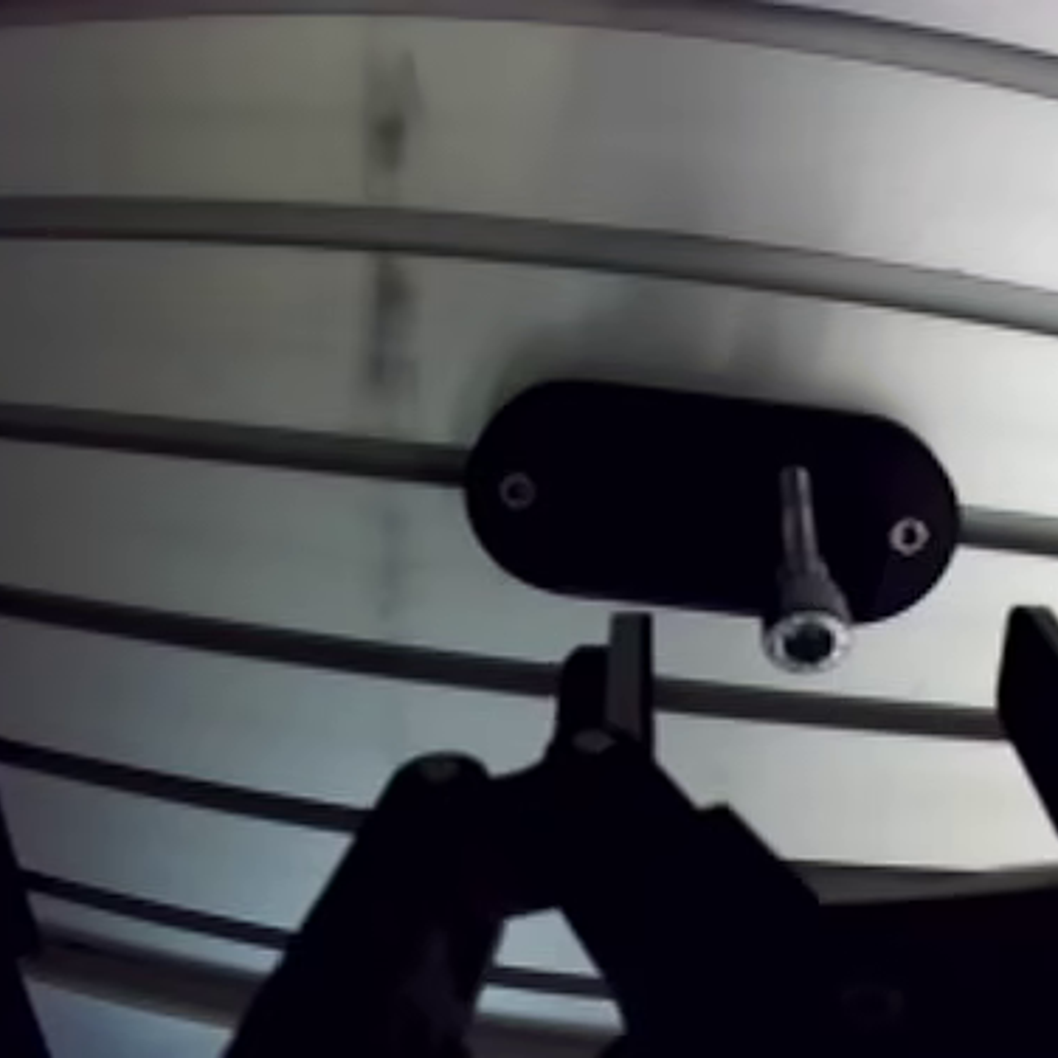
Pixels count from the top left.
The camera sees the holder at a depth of 22 cm.
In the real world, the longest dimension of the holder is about 10 cm.
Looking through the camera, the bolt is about 19 cm away.
